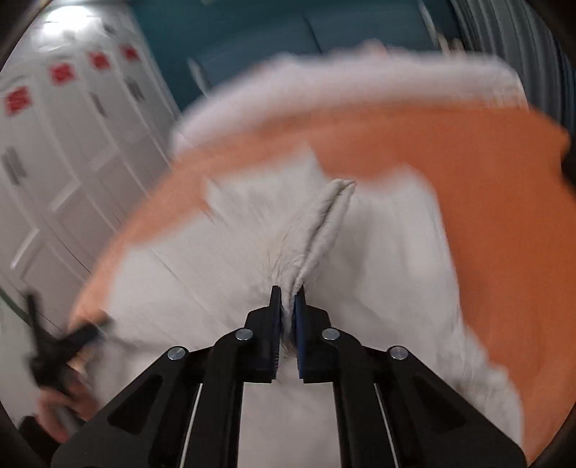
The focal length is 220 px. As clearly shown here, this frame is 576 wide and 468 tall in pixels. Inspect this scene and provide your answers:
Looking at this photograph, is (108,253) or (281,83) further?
(281,83)

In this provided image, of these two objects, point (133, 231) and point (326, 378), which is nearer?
point (326, 378)

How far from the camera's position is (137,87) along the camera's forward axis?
122.1 cm

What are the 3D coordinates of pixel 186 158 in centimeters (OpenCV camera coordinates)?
(-50.0, -38.0, 96.0)

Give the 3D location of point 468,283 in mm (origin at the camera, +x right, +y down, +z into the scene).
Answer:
(187, 49, 172)

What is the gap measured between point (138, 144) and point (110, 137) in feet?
0.898

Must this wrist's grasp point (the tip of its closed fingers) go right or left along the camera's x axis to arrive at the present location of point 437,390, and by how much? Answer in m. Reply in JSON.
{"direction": "right", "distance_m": 0.044}

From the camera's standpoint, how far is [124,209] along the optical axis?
117.5 cm

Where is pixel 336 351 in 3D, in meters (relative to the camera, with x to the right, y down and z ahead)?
(0.017, 0.041, 0.070)

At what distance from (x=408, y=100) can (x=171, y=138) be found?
1902 millimetres

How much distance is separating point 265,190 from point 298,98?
56.5 centimetres

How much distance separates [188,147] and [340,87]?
723mm

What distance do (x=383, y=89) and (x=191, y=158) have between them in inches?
33.56

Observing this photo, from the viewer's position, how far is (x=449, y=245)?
0.213 m

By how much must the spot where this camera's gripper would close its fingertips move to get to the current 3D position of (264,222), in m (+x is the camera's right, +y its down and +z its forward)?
(-0.033, -0.054, 0.153)

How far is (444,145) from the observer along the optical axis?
363 millimetres

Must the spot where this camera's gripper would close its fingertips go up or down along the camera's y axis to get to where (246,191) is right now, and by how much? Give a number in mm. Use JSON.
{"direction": "up", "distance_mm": 108}

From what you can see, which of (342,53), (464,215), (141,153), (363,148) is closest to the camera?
(464,215)

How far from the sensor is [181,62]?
1.338m

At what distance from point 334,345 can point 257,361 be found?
1.13 inches

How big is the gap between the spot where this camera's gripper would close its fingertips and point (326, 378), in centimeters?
6.6

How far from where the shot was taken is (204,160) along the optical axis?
80.8 centimetres

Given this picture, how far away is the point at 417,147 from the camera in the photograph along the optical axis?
0.387 m

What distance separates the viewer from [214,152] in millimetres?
833

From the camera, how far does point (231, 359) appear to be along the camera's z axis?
0.213 feet

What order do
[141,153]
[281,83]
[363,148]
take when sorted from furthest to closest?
[141,153] > [281,83] > [363,148]

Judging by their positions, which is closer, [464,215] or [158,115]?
[464,215]
